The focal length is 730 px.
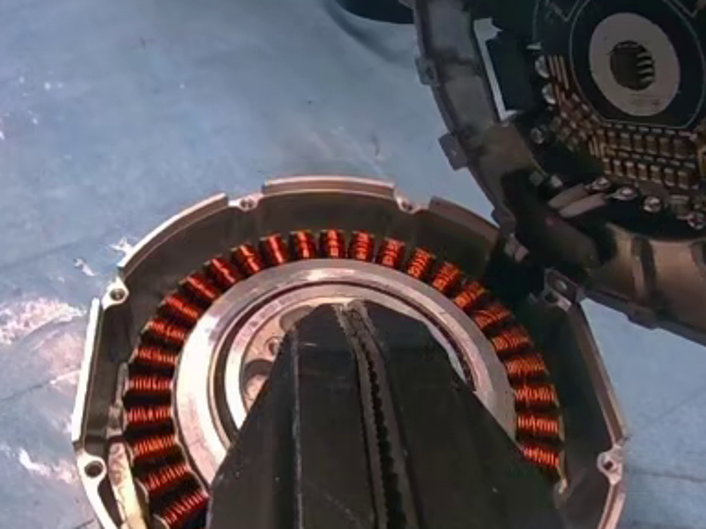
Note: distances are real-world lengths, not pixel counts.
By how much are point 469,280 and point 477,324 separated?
0.041 ft

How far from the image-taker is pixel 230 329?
0.135m

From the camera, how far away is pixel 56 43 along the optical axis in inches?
9.00

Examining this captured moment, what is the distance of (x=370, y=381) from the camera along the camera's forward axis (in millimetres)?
78

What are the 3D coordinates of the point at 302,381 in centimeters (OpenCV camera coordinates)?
(-0.5, 1.2, 7.5)

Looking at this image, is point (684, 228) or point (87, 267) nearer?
point (684, 228)

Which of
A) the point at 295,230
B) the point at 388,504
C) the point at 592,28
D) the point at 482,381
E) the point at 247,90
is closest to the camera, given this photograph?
the point at 388,504

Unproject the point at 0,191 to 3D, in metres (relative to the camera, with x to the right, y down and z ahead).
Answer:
(-0.094, -0.019, 0.185)

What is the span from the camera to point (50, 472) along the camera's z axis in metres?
0.141

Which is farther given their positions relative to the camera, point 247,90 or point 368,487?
point 247,90

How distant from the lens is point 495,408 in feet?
0.433

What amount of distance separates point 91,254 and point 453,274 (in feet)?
0.291

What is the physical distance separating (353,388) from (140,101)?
16.6 cm

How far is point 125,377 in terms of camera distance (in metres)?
0.131

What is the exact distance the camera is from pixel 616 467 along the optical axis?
0.125 m

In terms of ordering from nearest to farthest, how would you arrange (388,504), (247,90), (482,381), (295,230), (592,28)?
(388,504), (592,28), (482,381), (295,230), (247,90)

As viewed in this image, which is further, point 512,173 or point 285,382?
point 512,173

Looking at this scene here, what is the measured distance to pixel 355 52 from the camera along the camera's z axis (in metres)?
0.240

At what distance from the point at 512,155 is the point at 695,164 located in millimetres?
35

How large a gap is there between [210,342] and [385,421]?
6.8 centimetres

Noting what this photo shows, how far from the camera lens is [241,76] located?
22.7 cm

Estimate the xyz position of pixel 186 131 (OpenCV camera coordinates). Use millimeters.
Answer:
(-49, -39, 209)

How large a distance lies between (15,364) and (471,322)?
98 mm
